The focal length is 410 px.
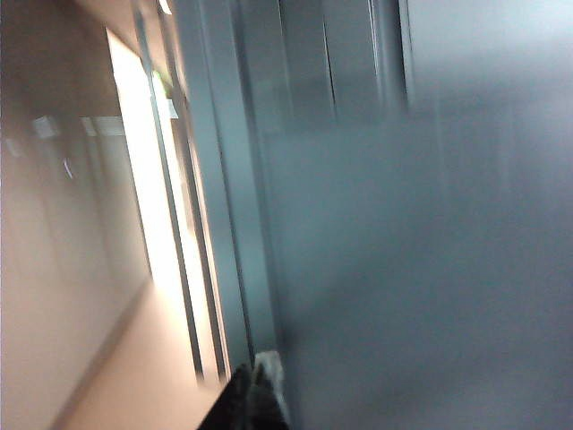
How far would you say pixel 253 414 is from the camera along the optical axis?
0.08 m
